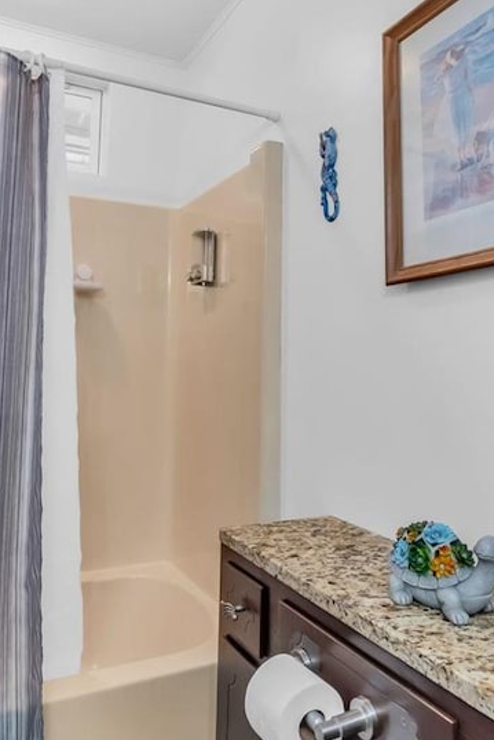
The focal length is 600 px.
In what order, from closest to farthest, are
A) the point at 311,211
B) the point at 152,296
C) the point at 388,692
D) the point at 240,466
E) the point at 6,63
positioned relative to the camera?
the point at 388,692 < the point at 6,63 < the point at 311,211 < the point at 240,466 < the point at 152,296

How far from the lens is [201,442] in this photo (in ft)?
7.70

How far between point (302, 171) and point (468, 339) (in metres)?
0.80

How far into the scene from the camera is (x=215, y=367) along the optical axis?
2228 mm

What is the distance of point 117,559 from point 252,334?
1.24 m

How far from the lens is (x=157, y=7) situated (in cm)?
216

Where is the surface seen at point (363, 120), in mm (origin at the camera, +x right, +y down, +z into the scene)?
(297, -638, 1477)

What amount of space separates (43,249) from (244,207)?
75cm

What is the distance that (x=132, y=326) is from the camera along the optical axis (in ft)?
8.52

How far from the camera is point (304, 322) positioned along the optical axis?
5.66 ft

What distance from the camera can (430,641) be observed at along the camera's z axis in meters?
0.88

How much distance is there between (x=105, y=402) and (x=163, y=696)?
117 cm

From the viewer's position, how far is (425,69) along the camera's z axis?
1255 millimetres

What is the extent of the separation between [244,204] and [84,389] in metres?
1.07

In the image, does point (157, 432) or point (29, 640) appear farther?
point (157, 432)

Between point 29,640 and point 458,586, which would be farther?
point 29,640

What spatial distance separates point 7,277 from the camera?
4.67 ft

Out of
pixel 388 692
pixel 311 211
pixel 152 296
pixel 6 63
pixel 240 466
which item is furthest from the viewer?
pixel 152 296

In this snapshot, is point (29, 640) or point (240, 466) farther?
point (240, 466)

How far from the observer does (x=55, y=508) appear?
4.96 ft

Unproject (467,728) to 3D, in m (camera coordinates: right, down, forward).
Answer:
(0.27, 0.43, 0.81)

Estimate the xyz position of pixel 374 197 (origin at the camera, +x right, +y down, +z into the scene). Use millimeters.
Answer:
(314, -428, 1450)

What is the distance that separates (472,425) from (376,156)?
69cm
